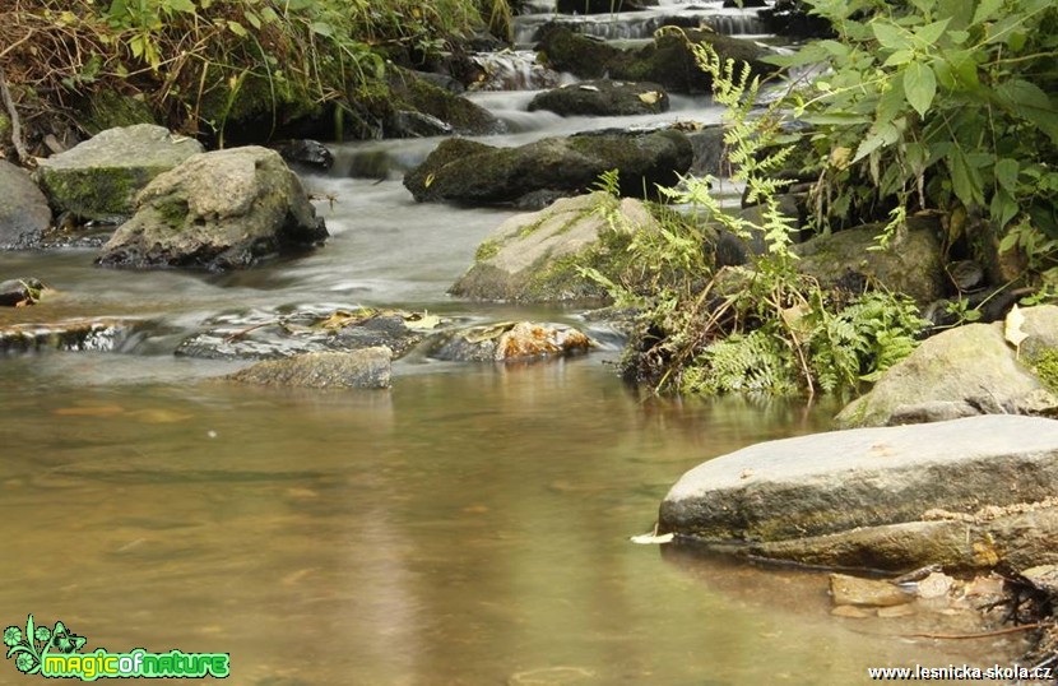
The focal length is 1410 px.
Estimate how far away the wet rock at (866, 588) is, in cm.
308.0
